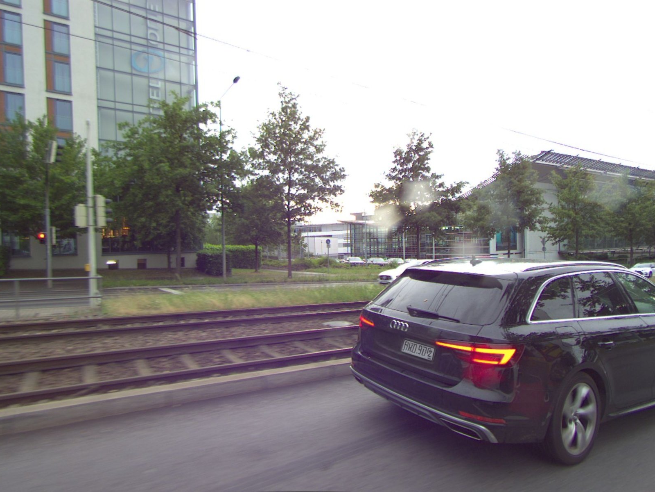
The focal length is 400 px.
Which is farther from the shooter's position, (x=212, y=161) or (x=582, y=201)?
(x=582, y=201)

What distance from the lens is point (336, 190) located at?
94.6 feet

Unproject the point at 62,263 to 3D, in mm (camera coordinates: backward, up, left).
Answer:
(-28576, -1192, 19507)

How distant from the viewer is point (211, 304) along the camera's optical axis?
11.1 metres

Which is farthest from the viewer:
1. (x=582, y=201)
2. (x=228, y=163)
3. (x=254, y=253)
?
(x=582, y=201)

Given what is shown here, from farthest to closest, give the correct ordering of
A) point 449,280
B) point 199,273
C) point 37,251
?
point 37,251 > point 199,273 > point 449,280

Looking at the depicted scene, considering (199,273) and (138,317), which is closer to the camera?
(138,317)

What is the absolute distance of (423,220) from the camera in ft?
101

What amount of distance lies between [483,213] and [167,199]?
106 feet

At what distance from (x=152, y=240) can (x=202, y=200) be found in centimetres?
1428

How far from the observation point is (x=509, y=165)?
133 ft

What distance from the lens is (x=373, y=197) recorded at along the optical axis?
3274 cm

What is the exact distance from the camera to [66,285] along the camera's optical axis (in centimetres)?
1970

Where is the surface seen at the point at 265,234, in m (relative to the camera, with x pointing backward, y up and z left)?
(-34.60, 0.95, 5.39)

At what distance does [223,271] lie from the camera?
25128 millimetres

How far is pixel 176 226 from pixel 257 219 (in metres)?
8.62

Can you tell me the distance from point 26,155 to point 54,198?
2.74 m

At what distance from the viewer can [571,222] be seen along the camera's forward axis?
4647 cm

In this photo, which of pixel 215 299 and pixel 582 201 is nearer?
pixel 215 299

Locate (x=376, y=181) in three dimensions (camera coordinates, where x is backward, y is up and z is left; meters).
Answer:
(-33.76, 5.13, -4.01)

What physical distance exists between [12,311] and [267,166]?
56.3ft

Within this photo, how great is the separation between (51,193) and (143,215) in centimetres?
554

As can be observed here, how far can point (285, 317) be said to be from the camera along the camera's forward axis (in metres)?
9.46
